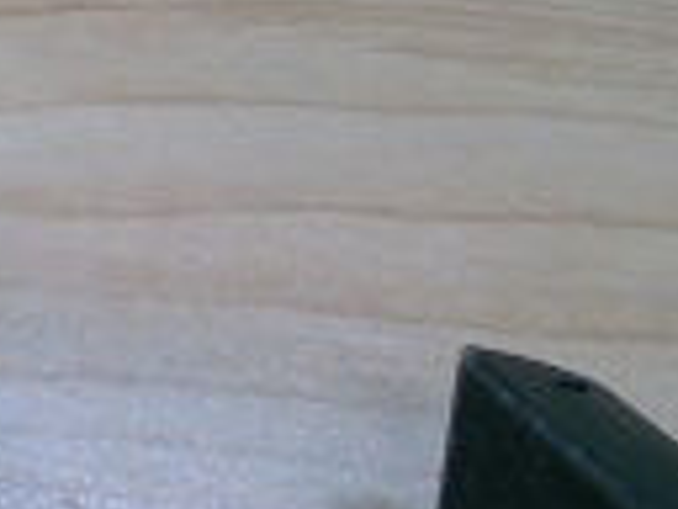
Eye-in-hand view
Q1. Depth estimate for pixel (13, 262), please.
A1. 4.8 inches.

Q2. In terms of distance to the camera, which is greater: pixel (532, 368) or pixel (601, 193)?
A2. Pixel (601, 193).

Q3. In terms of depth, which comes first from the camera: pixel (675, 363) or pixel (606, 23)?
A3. Pixel (675, 363).

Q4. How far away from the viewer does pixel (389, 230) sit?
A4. 5.4 inches.

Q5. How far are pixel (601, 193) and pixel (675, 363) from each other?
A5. 0.9 inches.

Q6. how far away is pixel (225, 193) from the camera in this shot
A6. 5.3 inches.

